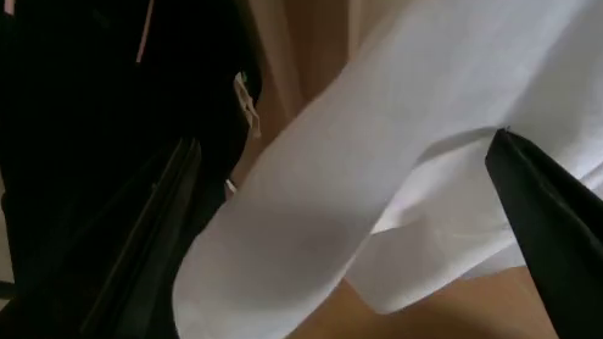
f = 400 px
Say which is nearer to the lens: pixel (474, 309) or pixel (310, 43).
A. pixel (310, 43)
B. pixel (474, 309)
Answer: A.
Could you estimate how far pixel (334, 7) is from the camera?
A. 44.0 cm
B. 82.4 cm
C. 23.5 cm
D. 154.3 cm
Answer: B.
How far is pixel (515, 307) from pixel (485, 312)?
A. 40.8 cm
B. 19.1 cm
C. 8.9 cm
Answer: C.
